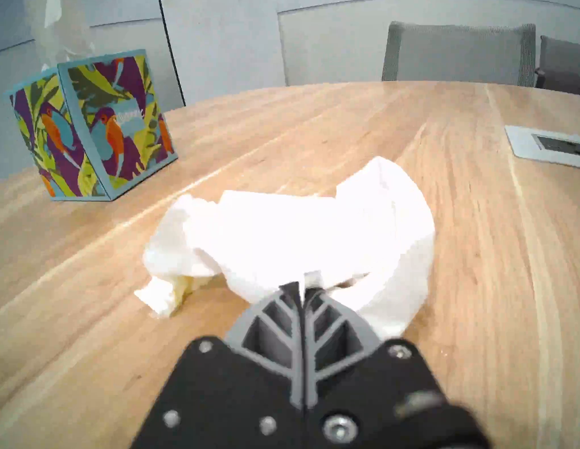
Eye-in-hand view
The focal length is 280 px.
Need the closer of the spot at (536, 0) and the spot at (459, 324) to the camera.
The spot at (459, 324).
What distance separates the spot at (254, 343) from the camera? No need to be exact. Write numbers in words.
Nine centimetres.
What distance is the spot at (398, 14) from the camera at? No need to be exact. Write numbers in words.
One hundred ninety-seven centimetres.
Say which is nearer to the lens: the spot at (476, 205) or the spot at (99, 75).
The spot at (476, 205).
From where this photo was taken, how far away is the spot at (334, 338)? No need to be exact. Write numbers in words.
Eight centimetres.
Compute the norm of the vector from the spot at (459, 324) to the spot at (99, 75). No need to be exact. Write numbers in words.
Thirty-two centimetres.
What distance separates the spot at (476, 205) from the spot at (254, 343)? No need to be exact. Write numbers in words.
Seventeen centimetres.
